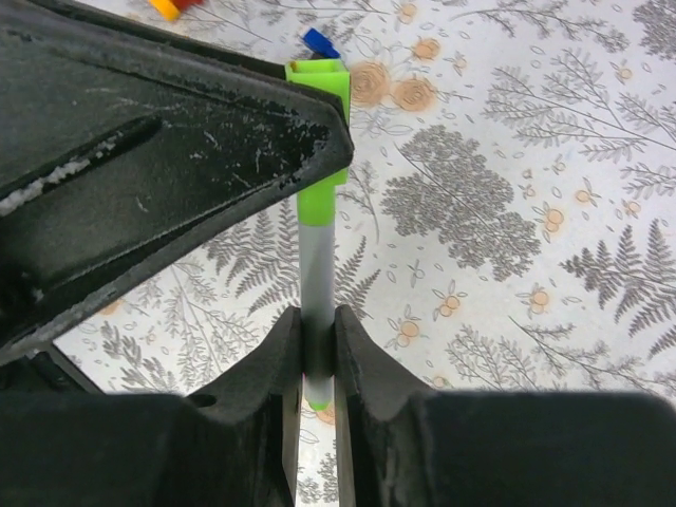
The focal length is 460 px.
Operator: What's the depth to pixel <643, 205>?
Robot: 32.6 cm.
Operator: What's the depth to pixel <316, 191>?
Robot: 10.4 cm.
Operator: What's the depth to pixel <68, 245>?
Robot: 8.7 cm.
Operator: What's the depth to pixel <436, 364>?
Robot: 33.4 cm.
Operator: What's the depth to pixel <294, 96>?
Robot: 8.2 cm.
Operator: What's the depth to pixel <655, 325>?
Robot: 31.5 cm.
